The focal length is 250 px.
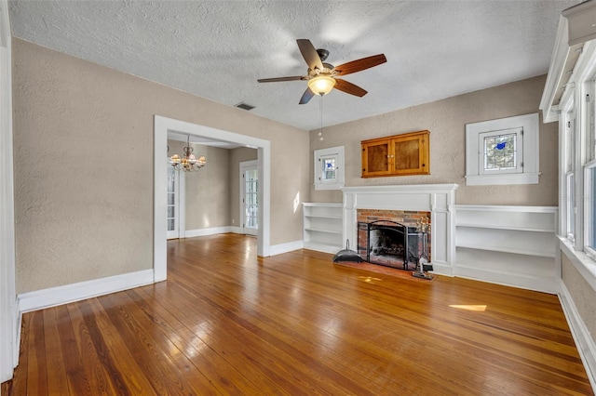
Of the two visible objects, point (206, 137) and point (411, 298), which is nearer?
point (411, 298)

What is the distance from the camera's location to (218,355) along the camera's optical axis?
1.83 meters

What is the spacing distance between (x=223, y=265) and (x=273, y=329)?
226cm

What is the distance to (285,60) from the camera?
2771 mm

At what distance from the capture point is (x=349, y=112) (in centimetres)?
455

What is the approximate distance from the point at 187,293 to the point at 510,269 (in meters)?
4.22

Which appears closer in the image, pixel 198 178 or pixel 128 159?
pixel 128 159

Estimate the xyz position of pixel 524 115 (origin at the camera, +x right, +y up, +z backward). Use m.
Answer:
(2.94, 1.07, -3.25)

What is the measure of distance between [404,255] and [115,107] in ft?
15.0

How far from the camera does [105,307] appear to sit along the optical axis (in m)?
2.60

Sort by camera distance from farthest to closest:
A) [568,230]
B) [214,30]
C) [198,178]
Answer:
[198,178] → [568,230] → [214,30]

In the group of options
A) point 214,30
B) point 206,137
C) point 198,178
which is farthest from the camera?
point 198,178

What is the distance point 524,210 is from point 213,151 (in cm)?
741

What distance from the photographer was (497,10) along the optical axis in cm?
204

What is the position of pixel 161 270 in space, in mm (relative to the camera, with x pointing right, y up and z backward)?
(-1843, -988, -3385)

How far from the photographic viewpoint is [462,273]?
3.63m

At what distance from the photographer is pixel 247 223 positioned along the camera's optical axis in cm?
776

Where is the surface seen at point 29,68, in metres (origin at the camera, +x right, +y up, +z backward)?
(-2.67, 1.29, -2.49)

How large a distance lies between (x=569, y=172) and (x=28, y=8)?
521 cm

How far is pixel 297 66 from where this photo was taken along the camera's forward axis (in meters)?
2.89

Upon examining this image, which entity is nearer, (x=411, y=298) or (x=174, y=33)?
(x=174, y=33)

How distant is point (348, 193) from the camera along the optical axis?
4.90m

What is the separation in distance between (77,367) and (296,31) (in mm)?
3120
